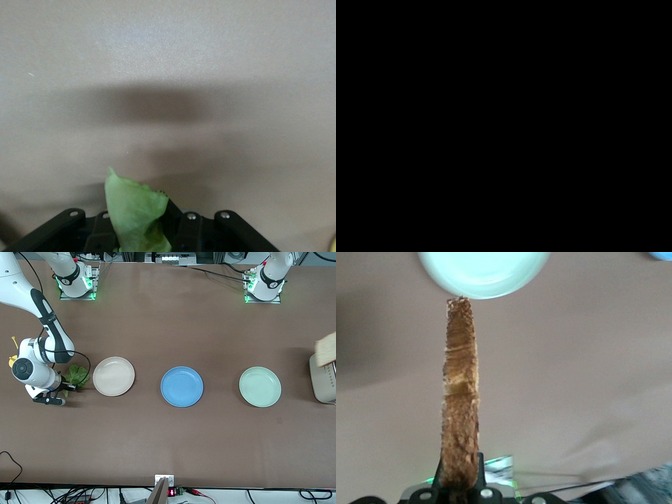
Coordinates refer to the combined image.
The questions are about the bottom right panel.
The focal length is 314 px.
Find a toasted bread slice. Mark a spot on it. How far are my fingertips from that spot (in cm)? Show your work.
Where the fingertips would meet: at (463, 470), depth ≈ 16.4 cm
Toasted bread slice: at (462, 398), depth ≈ 13.5 cm
Forward = object depth - fingertip depth = 13.5 - 16.4 = -2.9 cm
Right of the fingertips ≈ 0.1 cm
Down from the fingertips ≈ -4.2 cm
Straight-line distance = sqrt(forward^2 + right^2 + down^2) = sqrt((-2.9)^2 + 0.1^2 + (-4.2)^2) = 5.1 cm
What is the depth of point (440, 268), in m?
0.458
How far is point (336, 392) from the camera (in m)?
0.513
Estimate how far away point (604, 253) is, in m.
0.552
